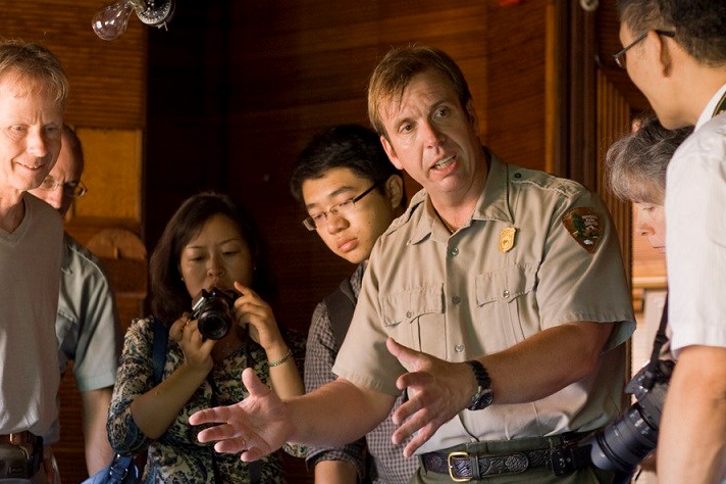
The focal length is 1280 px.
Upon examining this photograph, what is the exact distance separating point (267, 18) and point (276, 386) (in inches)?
116

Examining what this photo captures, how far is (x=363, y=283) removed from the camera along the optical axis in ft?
9.17

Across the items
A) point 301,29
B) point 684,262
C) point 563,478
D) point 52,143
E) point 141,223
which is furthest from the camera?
point 301,29

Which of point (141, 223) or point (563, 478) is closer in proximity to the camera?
point (563, 478)

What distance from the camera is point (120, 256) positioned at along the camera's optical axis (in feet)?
15.1

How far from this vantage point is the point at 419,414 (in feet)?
7.17

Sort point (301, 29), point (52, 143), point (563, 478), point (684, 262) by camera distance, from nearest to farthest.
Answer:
1. point (684, 262)
2. point (563, 478)
3. point (52, 143)
4. point (301, 29)

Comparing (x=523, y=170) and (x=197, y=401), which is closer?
(x=523, y=170)

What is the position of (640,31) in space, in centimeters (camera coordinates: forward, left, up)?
(207, -45, 34)

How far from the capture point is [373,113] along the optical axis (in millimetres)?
2815

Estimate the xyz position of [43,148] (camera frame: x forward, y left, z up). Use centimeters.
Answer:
(284, 70, 21)

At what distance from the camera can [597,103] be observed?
455 centimetres

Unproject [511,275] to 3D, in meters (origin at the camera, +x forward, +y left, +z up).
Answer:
(2.56, -0.30, -0.07)

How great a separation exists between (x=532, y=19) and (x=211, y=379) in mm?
2056

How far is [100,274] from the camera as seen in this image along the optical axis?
371 centimetres

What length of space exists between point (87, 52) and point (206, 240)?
149cm

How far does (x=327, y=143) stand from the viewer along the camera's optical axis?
10.9 ft

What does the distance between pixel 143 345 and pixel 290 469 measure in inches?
80.6

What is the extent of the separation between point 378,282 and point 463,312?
234 mm

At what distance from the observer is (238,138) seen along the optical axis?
19.4ft

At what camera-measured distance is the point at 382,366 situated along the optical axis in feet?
8.72

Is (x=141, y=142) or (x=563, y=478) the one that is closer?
(x=563, y=478)

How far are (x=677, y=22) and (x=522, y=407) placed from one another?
2.69 feet
